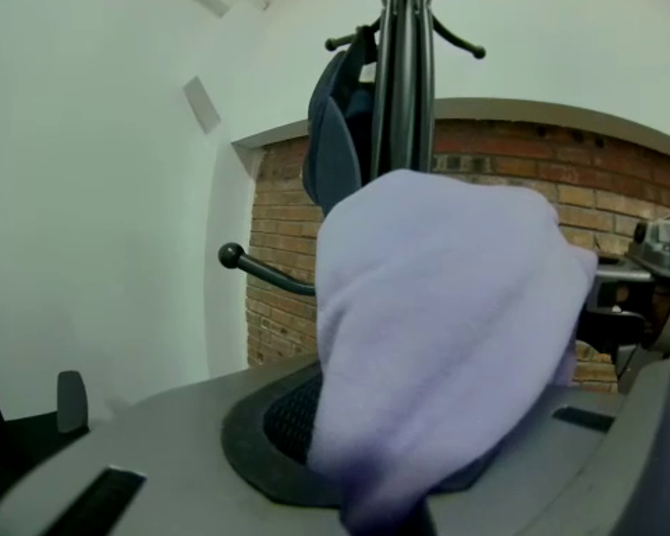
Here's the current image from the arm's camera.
Input: Measure point (248, 114) to the dark garment @ (336, 127), straight line.
1) 79.6 cm 2) 127.9 cm 3) 49.6 cm
Output: 1
Input: How far apart, point to point, are point (294, 270) and point (226, 220)?
1) 35.9 cm 2) 15.7 cm 3) 23.7 cm
Output: 1
Input: Estimate depth: point (291, 164).
1) 126.8 cm 2) 212.7 cm 3) 356.7 cm 4) 75.6 cm
Output: 4
Input: How far away does point (226, 220) sit from the point where this was shot?
1) 80.2 cm 2) 37.9 cm 3) 169.8 cm
Output: 1
Input: For this image, determine the depth of the dark garment @ (336, 127).
1) 23.4 cm 2) 13.5 cm
Output: 2
